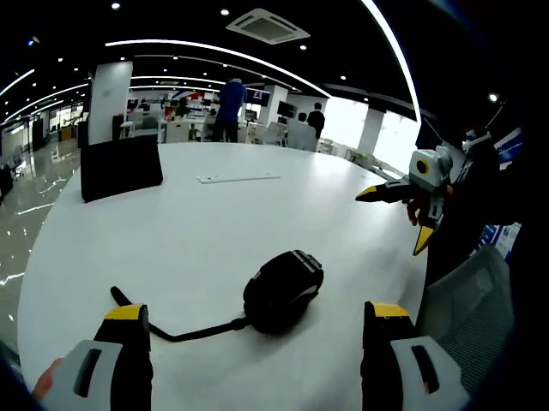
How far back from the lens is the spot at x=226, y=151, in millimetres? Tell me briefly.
In this image, the depth of the spot at x=226, y=151 is roughly 879 mm.
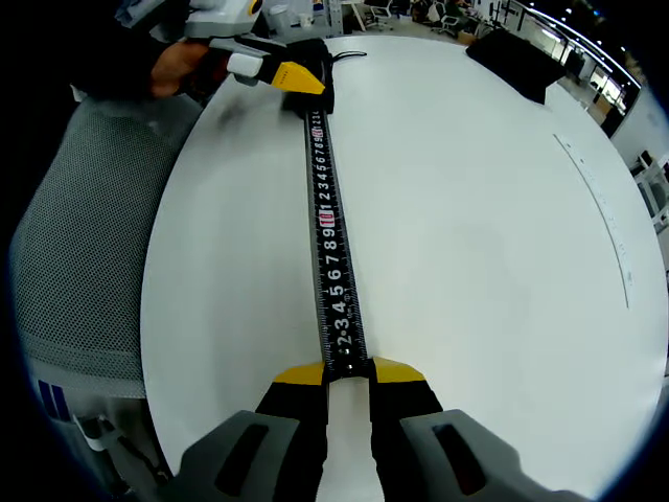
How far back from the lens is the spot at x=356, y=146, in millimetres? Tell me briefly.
In this image, the depth of the spot at x=356, y=146 is roughly 185 mm.
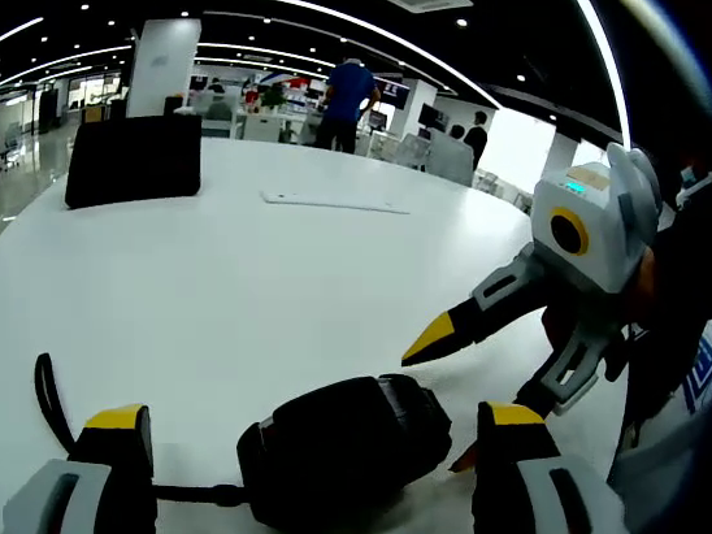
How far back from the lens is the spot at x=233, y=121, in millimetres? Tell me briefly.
In this image, the depth of the spot at x=233, y=121 is roughly 2332 mm.
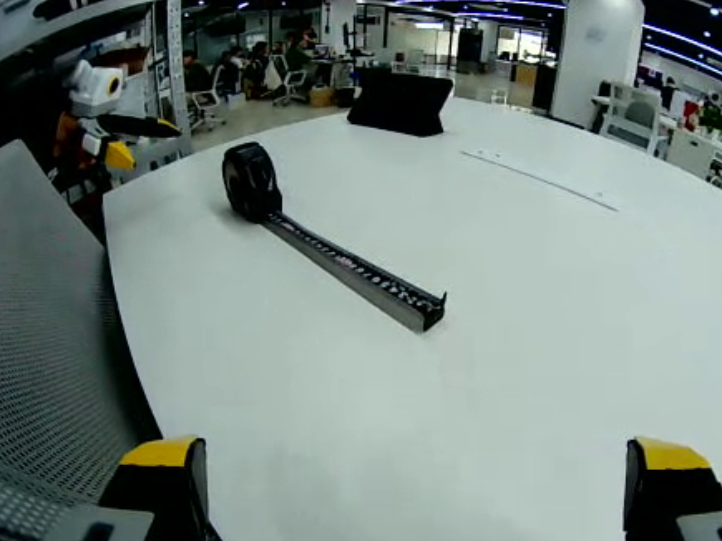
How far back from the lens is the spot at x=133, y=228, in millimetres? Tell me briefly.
In this image, the depth of the spot at x=133, y=228 is roughly 430 mm.
